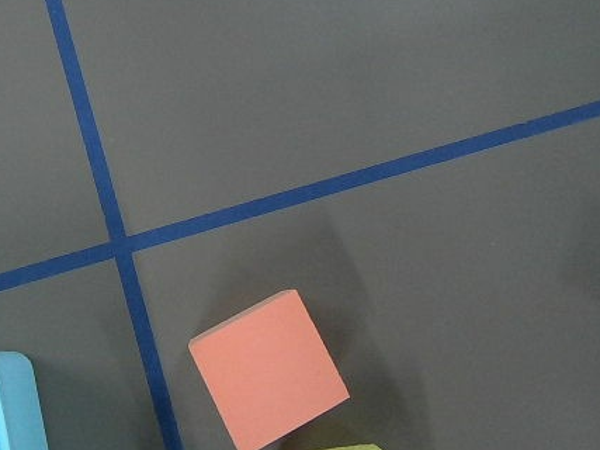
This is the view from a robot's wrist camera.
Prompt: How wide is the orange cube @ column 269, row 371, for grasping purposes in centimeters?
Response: roughly 6.1 cm

